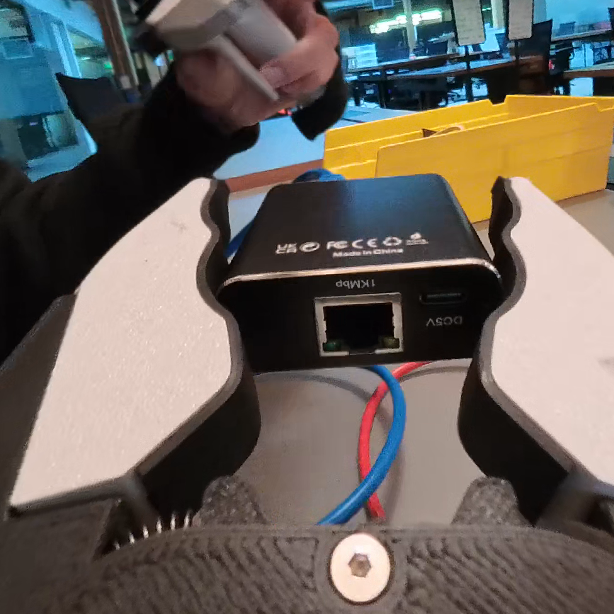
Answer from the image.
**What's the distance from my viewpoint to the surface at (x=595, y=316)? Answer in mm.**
82mm.

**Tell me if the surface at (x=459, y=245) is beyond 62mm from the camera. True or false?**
True.

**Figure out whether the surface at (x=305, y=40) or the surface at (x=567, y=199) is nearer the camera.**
The surface at (x=305, y=40).

